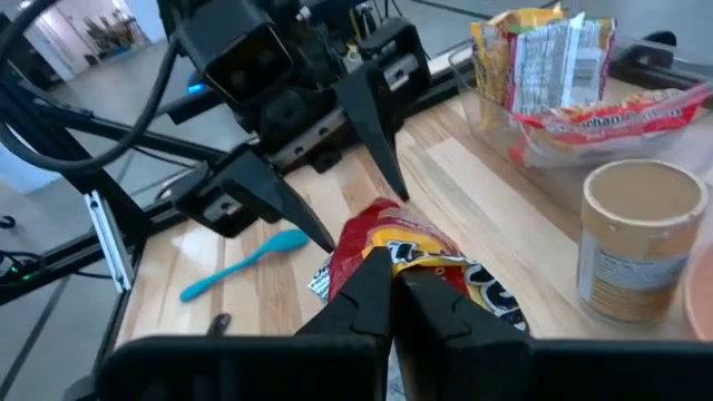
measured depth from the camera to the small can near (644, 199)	22.4 cm
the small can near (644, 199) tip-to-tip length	11.3 cm
